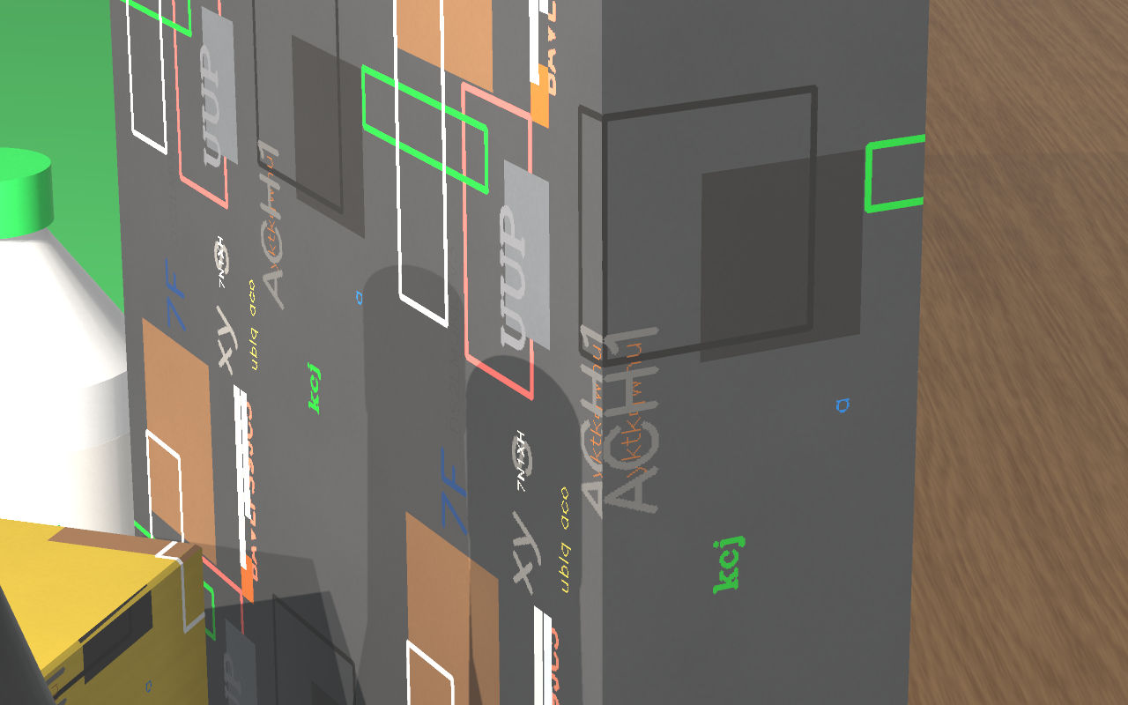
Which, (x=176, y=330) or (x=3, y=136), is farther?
(x=3, y=136)

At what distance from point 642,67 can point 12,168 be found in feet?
1.02

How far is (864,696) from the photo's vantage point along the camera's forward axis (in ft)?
1.72

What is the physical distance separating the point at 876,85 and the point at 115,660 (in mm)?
151

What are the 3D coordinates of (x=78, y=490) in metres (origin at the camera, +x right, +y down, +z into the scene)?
(-0.107, 0.030, 0.752)

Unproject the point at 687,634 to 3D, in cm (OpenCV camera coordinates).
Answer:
(1.8, 4.2, 50.4)

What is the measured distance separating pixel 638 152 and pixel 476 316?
0.05 m

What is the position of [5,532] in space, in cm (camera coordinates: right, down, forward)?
(-9.3, 3.0, 56.6)

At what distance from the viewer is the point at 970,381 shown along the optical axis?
3170mm

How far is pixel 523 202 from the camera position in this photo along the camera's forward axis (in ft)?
1.63

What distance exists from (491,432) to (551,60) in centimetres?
6.6

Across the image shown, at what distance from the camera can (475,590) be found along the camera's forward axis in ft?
1.75

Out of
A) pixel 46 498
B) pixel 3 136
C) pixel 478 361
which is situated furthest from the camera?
pixel 3 136

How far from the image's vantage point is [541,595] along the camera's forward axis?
1.683 feet

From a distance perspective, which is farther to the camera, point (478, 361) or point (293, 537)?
point (293, 537)

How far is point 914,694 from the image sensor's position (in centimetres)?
250.1

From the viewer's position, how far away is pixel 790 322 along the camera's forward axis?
1.631 ft

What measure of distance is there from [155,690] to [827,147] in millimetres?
146

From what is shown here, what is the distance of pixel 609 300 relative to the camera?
48.1 centimetres

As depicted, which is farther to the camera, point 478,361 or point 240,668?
point 240,668

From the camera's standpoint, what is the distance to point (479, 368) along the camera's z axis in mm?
520

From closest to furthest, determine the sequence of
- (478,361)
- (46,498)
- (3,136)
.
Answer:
(478,361), (46,498), (3,136)

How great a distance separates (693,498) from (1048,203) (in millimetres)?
3284
